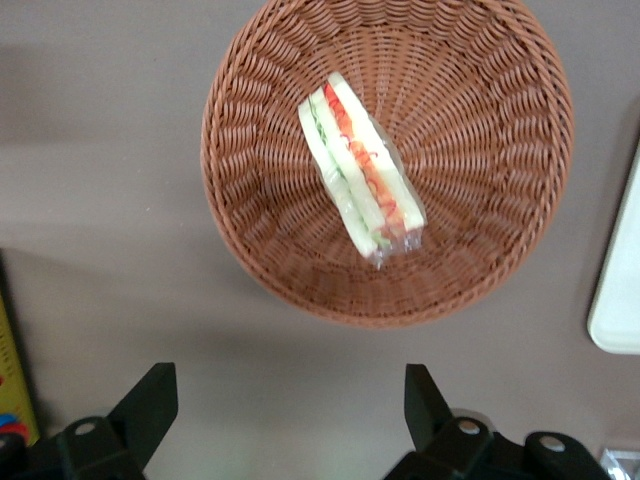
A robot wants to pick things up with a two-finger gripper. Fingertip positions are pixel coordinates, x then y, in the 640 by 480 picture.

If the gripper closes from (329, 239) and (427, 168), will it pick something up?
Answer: Yes

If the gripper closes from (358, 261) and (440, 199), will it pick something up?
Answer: Yes

